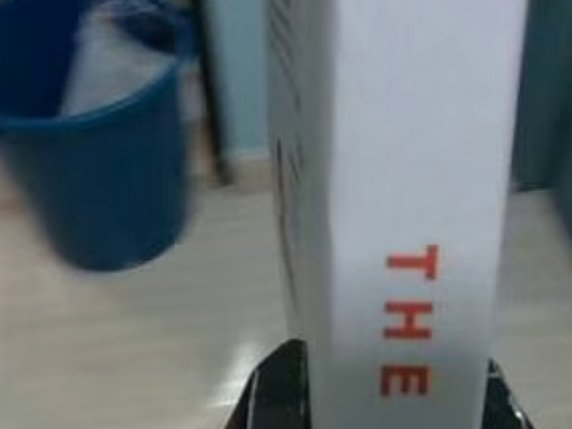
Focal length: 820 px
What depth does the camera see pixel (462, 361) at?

61 mm

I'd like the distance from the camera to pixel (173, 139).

991 mm

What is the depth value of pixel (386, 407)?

62 mm

